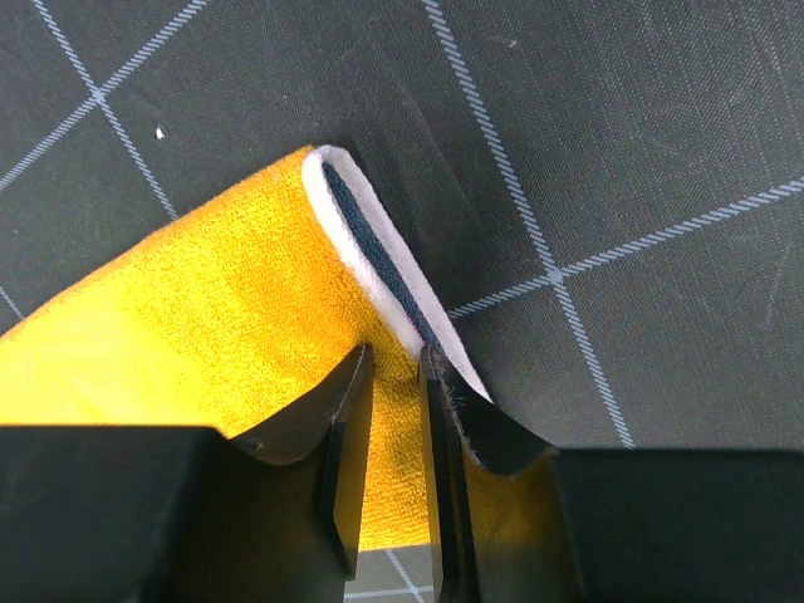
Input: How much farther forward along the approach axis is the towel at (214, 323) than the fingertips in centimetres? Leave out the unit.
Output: 1.2
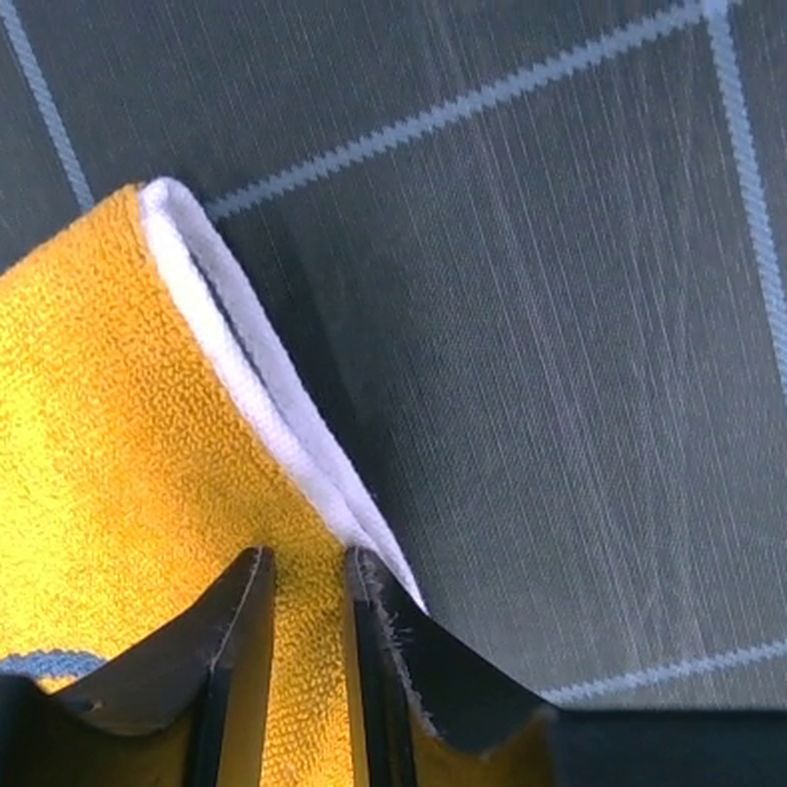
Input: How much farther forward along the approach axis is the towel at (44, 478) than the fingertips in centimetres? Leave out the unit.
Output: 1.5
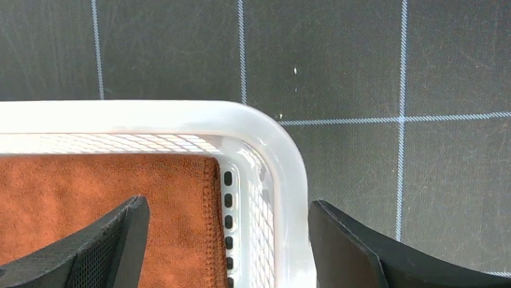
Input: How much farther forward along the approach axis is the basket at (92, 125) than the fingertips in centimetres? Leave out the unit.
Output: 3.6
